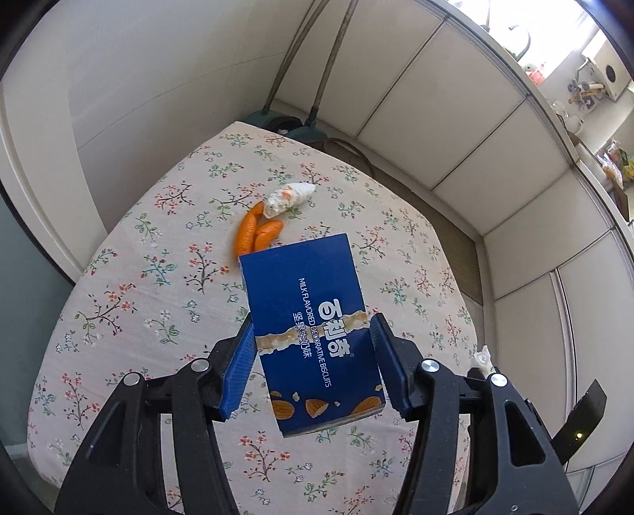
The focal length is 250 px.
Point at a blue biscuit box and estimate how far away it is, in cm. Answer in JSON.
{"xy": [311, 326], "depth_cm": 10.4}
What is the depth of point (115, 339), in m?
0.170
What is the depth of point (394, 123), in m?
0.785
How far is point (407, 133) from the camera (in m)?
0.801
